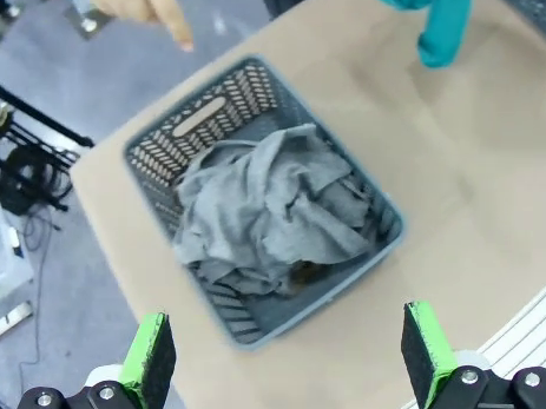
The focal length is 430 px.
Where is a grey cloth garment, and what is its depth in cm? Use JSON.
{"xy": [275, 203], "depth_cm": 40.8}
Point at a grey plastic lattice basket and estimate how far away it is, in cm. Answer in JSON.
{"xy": [247, 103], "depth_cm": 59.7}
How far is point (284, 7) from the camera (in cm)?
88.3
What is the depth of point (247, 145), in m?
0.497
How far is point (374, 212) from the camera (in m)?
0.501
